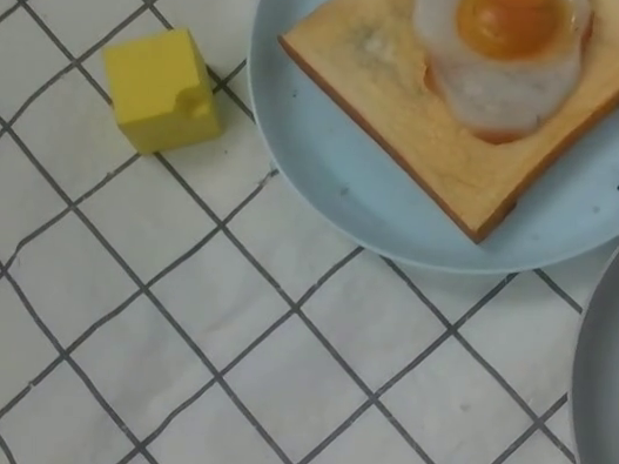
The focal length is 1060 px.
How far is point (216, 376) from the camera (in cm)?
41.2
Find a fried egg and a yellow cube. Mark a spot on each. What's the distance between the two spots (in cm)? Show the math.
Fried egg: at (500, 0), depth ~ 41.2 cm
Yellow cube: at (155, 65), depth ~ 41.8 cm
Offset in the image plane ~ 13.7 cm
Depth offset = 41.8 - 41.2 = 0.6 cm
Distance = sqrt(offset in the image plane**2 + depth offset**2) = sqrt(13.7**2 + 0.6**2) = 13.7 cm
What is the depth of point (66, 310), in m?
0.43
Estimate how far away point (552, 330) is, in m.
0.40
